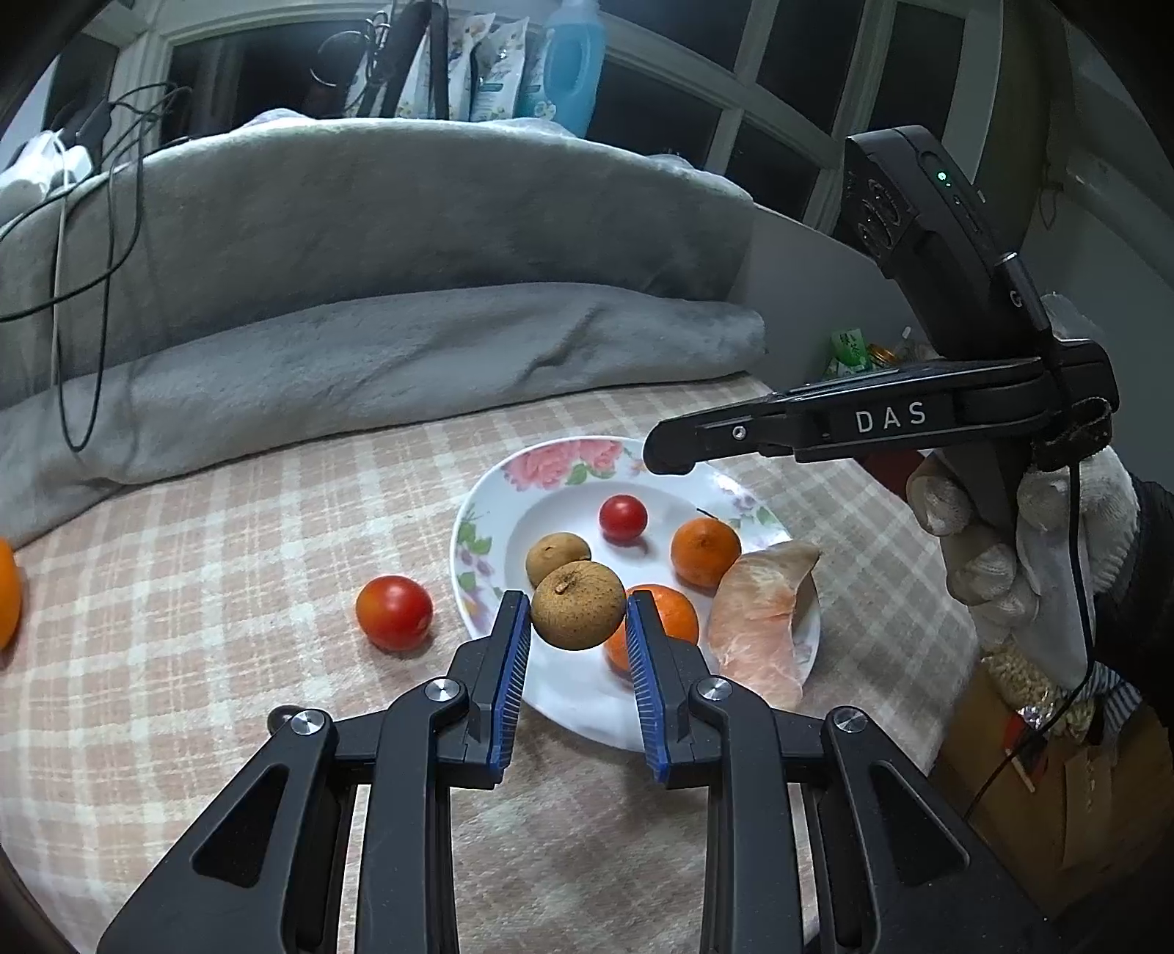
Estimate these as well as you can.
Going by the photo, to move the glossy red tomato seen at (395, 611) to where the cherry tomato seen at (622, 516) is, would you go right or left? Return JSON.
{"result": "right"}
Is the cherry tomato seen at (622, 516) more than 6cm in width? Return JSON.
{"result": false}
